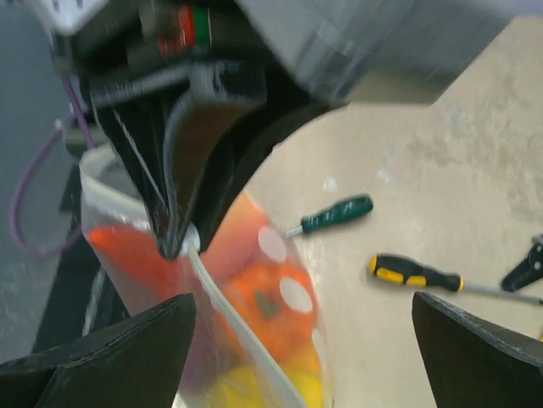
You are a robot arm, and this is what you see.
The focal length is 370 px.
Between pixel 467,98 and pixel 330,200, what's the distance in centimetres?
26.8cm.
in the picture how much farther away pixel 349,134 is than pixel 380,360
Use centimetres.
12.8cm.
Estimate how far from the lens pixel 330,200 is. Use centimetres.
44.8cm.
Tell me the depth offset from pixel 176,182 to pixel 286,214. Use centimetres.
30.0cm.
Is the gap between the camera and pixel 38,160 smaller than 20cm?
No.
